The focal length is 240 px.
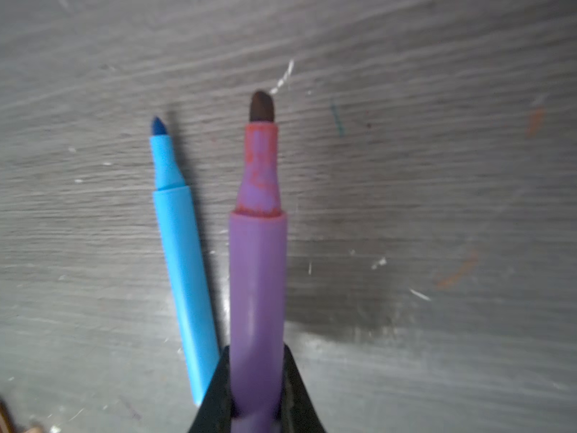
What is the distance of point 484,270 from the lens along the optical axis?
0.092 m

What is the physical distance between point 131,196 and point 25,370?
0.554ft

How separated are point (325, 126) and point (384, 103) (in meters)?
0.019

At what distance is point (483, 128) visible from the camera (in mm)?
83

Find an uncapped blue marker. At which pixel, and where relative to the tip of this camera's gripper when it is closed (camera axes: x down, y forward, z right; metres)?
(179, 254), offset (-0.036, 0.002, -0.031)

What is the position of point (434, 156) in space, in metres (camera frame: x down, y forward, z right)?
(-0.018, 0.086, 0.046)

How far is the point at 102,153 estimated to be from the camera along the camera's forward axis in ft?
0.331

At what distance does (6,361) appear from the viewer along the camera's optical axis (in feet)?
0.495

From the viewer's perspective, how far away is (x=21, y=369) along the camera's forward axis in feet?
0.489

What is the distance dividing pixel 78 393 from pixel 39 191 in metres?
0.128

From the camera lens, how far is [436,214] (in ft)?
0.295

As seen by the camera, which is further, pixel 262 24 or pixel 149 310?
pixel 149 310

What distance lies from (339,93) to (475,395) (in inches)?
4.57

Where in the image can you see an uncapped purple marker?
[257, 262]

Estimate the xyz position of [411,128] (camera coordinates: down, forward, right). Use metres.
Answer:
(-0.027, 0.085, 0.039)

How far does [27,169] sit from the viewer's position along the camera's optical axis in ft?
0.359

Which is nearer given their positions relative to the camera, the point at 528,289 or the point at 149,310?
the point at 528,289

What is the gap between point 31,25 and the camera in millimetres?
94
